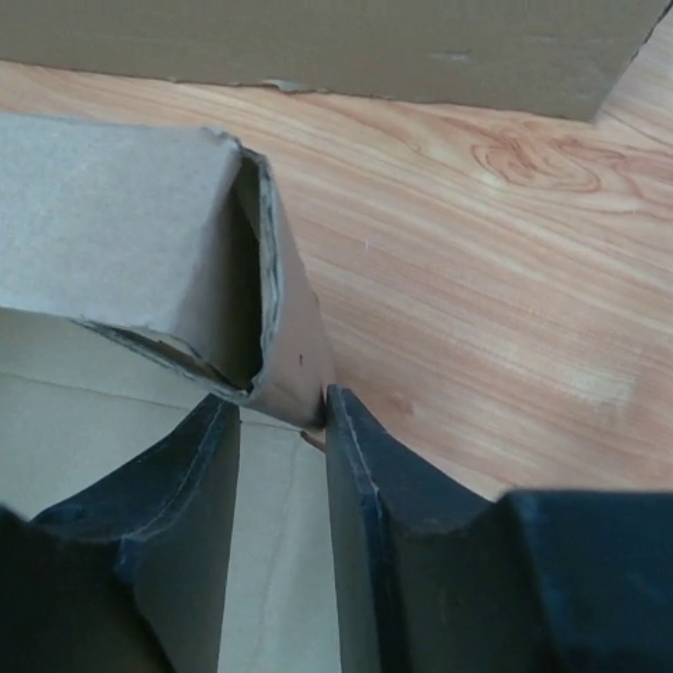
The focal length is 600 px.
Suppose a robot drags the paper box located at (32, 272) a little to the right. Relative to the image, is that toward the centre or away from the centre?
toward the centre
With pixel x increasing to the right, is the image centre's x minus the paper box located at (32, 272)'s x-coordinate negative or positive?
positive
